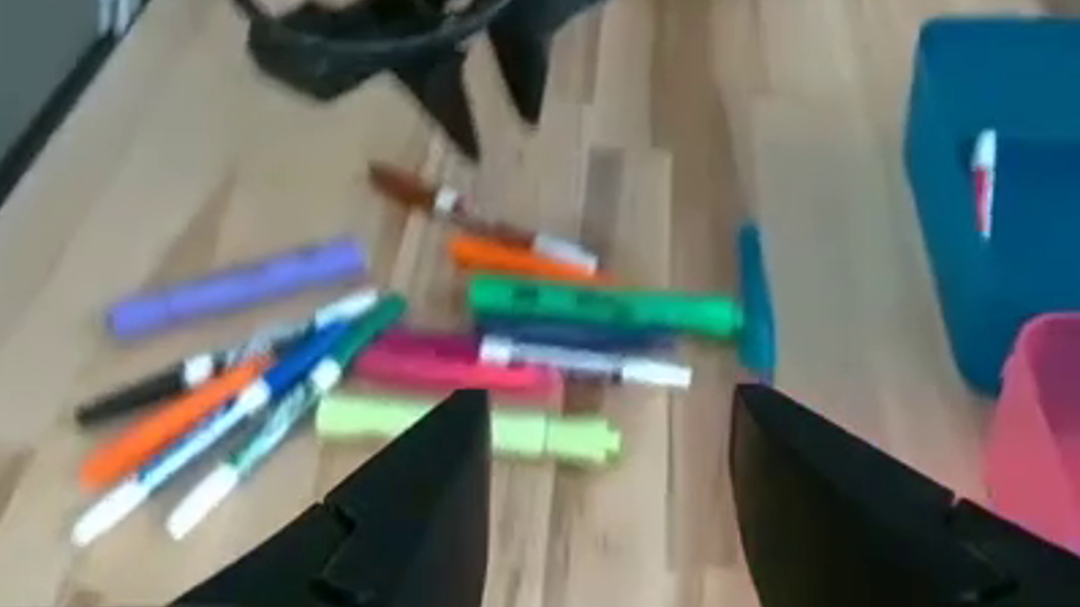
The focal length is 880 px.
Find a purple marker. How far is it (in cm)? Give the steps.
Pixel: (322, 265)
Opposite edges: (107, 323), (362, 254)
Apparent size = sqrt((362 - 107)**2 + (323 - 254)**2) = 264 px
True size ~ 11.9 cm
Depth = focal length * true size / apparent size = 880 * 11.9 / 264 = 39.7 cm
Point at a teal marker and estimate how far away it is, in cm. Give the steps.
Pixel: (232, 472)
Opposite edges: (170, 535), (401, 296)
Apparent size = sqrt((401 - 170)**2 + (535 - 296)**2) = 332 px
True size ~ 13.6 cm
Depth = focal length * true size / apparent size = 880 * 13.6 / 332 = 36.0 cm
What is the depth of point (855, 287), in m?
0.404
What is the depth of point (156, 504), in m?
0.351
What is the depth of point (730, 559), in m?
0.322
